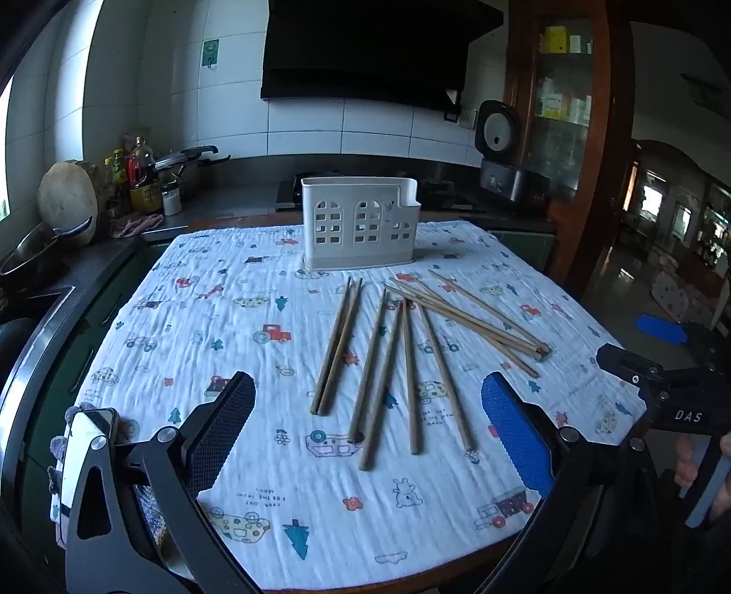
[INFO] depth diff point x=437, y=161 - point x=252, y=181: 17.0 cm
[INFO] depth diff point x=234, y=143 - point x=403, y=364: 70.1 cm
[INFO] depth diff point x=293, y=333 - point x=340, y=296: -6.8 cm
